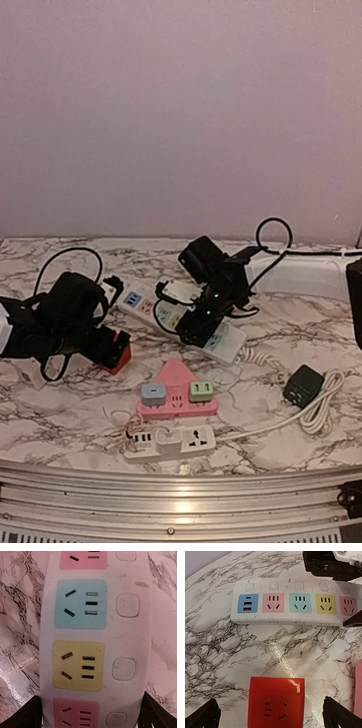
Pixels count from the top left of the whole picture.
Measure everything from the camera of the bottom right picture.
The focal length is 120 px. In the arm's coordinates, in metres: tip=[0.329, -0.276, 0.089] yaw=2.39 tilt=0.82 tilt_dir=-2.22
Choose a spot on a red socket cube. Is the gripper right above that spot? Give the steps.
Red socket cube: at (276, 699)
Where the gripper would land: (273, 703)
Offset right in the image ≈ 0.004 m
Offset up in the image ≈ 0.005 m
Image right, in the arm's axes = (cos(yaw), sin(yaw)) = (cos(2.39), sin(2.39)) = (-0.731, 0.683)
Image up, in the arm's axes = (-sin(yaw), cos(yaw)) = (-0.683, -0.731)
Move = offset right * image right + offset up * image up = 0.004 * (-0.731, 0.683) + 0.005 * (-0.683, -0.731) = (-0.006, -0.001) m
Goal = tip + move = (0.329, -0.276) + (-0.006, -0.001) = (0.323, -0.277) m
Distance to move = sqrt((-0.006)^2 + (-0.001)^2) = 0.006 m
Lined up (within 0.02 m)? 0.006 < 0.02, so yes
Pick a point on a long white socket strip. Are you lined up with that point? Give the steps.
Long white socket strip: at (296, 618)
Where the gripper would land: (273, 703)
Offset right in the image ≈ 0.034 m
Offset up in the image ≈ 0.114 m
Image right, in the arm's axes = (cos(yaw), sin(yaw)) = (cos(2.39), sin(2.39)) = (-0.731, 0.683)
Image up, in the arm's axes = (-sin(yaw), cos(yaw)) = (-0.683, -0.731)
Move = offset right * image right + offset up * image up = 0.034 * (-0.731, 0.683) + 0.114 * (-0.683, -0.731) = (-0.103, -0.060) m
Goal = tip + move = (0.329, -0.276) + (-0.103, -0.060) = (0.226, -0.336) m
Distance to move = sqrt((-0.103)^2 + (-0.060)^2) = 0.119 m
Lined up (within 0.02 m)? 0.119 >= 0.02, so no
